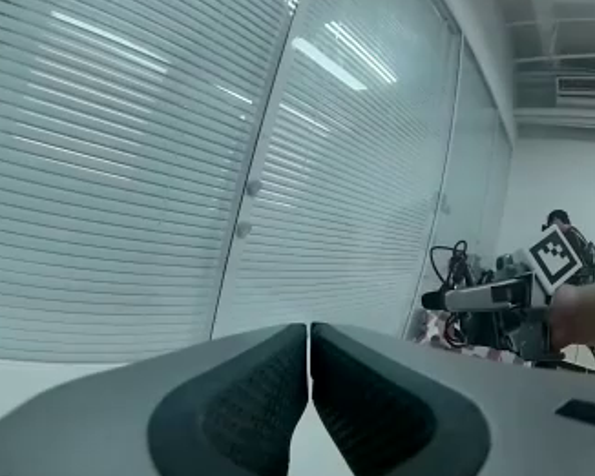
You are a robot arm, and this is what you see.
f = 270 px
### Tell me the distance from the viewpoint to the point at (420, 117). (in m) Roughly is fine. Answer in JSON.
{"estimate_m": 1.22}

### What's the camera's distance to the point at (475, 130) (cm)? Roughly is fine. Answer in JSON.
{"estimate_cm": 184}

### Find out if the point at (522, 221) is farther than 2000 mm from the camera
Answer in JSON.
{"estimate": true}

